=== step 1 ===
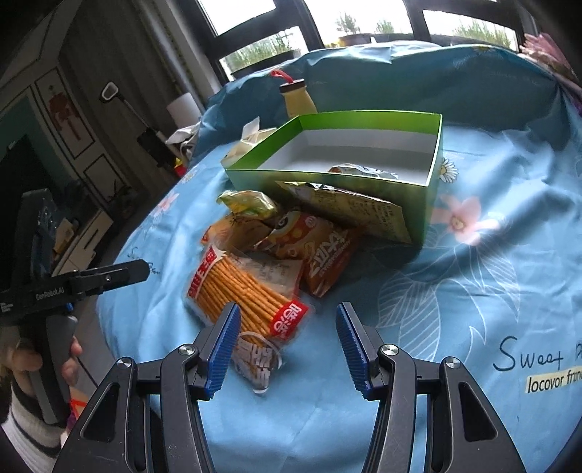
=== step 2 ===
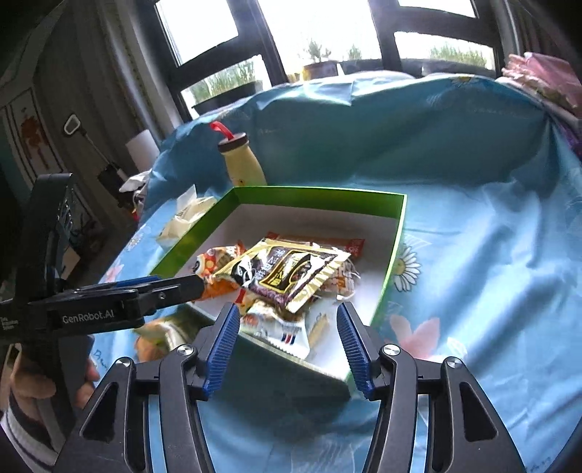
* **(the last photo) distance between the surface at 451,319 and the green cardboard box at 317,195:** 21.9 cm.
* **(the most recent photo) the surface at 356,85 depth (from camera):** 38.0 cm.
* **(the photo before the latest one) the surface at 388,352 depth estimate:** 7.4 cm.
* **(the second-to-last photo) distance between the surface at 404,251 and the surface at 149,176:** 237.3 cm.
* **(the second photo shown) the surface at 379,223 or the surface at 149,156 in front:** The surface at 379,223.
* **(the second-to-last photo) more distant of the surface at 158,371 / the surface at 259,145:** The surface at 259,145.
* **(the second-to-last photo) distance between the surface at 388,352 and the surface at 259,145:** 34.8 cm.
